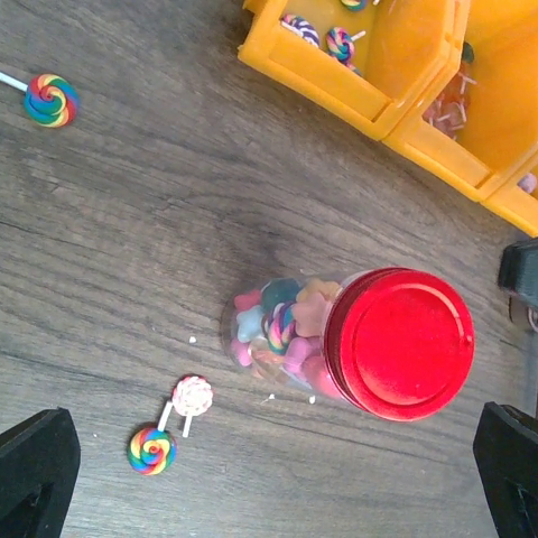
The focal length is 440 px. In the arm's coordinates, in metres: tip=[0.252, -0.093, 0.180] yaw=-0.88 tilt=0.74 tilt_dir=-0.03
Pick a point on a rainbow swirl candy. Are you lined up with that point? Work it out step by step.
Rainbow swirl candy: pixel (52, 101)
Going straight down, the gripper lands at: (116, 363)
Gap right in the image ≈ -0.038 m
Gap up in the image ≈ 0.138 m
Image right, in the arm's axes = (cos(yaw), sin(yaw)) = (cos(-0.88), sin(-0.88)) = (0.637, -0.771)
Image up, in the arm's axes = (-sin(yaw), cos(yaw)) = (0.771, 0.637)
Move = gap right × image right + gap up × image up = -0.038 × (0.637, -0.771) + 0.138 × (0.771, 0.637) = (0.082, 0.117) m
New position = tip + move = (0.252, -0.093) + (0.082, 0.117) = (0.334, 0.024) m
Distance to move = √(0.082² + 0.117²) = 0.143 m
Lined up (within 0.02 m)? 0.143 ≥ 0.02, so no
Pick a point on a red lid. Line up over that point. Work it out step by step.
Red lid: pixel (400, 333)
Going straight down, the gripper lands at: (116, 363)
Gap right in the image ≈ 0.089 m
Gap up in the image ≈ 0.018 m
Image right, in the arm's axes = (cos(yaw), sin(yaw)) = (cos(-0.88), sin(-0.88)) = (0.637, -0.771)
Image up, in the arm's axes = (-sin(yaw), cos(yaw)) = (0.771, 0.637)
Move = gap right × image right + gap up × image up = 0.089 × (0.637, -0.771) + 0.018 × (0.771, 0.637) = (0.071, -0.057) m
New position = tip + move = (0.252, -0.093) + (0.071, -0.057) = (0.323, -0.150) m
Distance to move = √(0.071² + (-0.057)²) = 0.091 m
Lined up before the move (within 0.02 m)? 0.091 ≥ 0.02, so no
